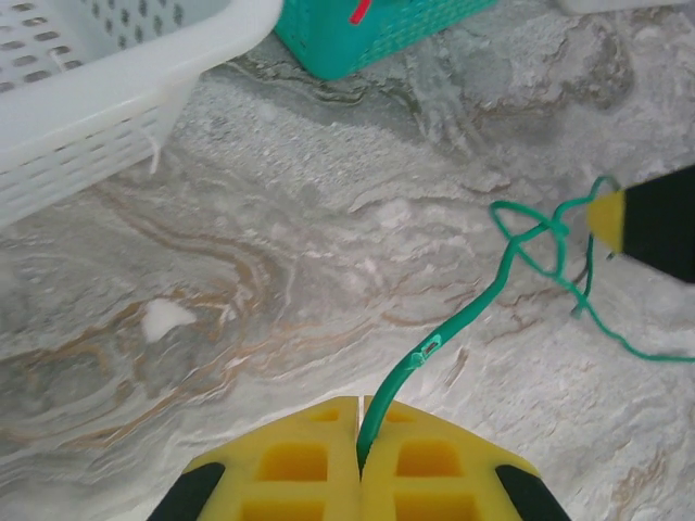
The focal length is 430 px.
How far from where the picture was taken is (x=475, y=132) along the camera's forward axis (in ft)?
0.950

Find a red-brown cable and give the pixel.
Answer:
[359, 12]

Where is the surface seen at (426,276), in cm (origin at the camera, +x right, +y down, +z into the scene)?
(4.1, 0.8, 24.0)

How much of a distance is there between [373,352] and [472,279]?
0.255ft

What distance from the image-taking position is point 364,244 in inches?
9.22

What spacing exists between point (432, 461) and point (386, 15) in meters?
0.195

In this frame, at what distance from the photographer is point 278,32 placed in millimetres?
248

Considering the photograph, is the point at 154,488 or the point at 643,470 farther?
the point at 643,470

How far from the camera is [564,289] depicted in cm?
27.0

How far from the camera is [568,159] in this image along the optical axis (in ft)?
1.022

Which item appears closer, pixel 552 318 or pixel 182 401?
pixel 182 401

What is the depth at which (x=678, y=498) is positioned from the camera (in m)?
0.246

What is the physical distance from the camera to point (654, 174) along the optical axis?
340 millimetres

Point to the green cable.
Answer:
(477,309)

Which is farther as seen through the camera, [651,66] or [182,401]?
[651,66]

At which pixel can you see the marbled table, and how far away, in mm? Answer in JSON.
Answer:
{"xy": [272, 272], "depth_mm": 212}

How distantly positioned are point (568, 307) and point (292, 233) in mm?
178

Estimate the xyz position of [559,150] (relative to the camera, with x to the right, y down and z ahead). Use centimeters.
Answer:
(15.2, -8.2, 31.2)

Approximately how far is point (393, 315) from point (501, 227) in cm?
9.8

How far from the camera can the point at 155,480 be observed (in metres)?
0.169
